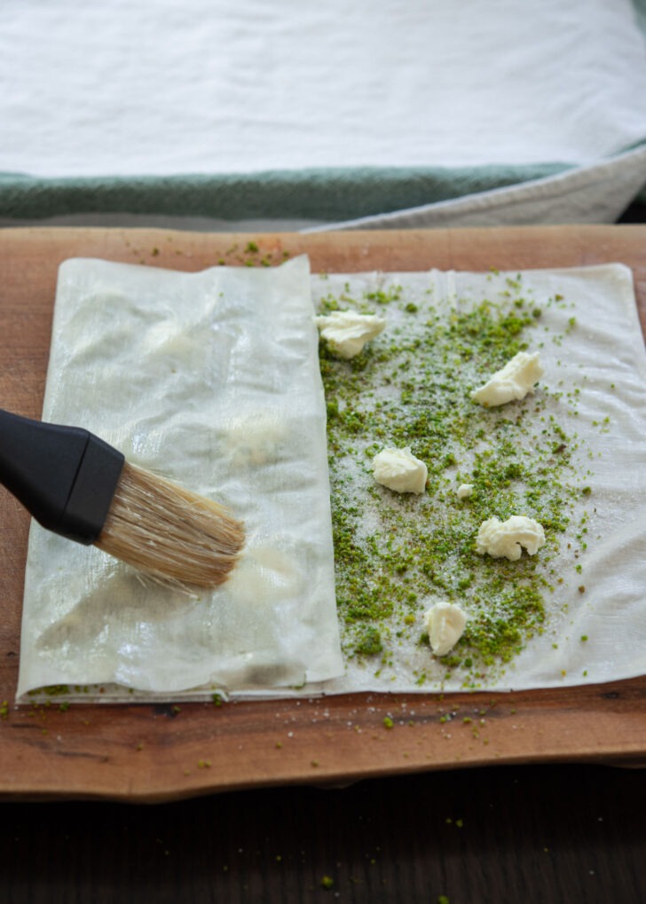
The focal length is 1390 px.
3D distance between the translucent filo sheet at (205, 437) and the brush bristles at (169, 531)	0.059 meters.
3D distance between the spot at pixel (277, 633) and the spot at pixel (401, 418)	0.117 meters.
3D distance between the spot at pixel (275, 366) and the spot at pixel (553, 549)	0.139 meters.
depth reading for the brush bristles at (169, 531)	0.517 meters.
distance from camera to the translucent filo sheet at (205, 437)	0.563 meters.
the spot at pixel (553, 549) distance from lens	0.548 meters.
